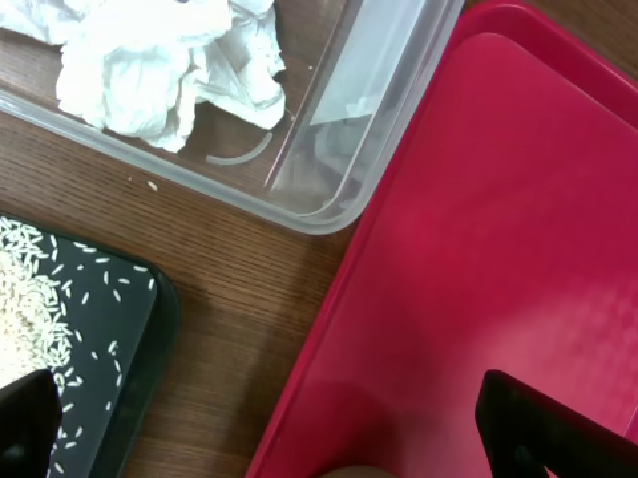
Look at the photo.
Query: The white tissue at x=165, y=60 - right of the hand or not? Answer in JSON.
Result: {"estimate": false}
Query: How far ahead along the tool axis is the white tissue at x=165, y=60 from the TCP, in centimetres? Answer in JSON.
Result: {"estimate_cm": 12.4}
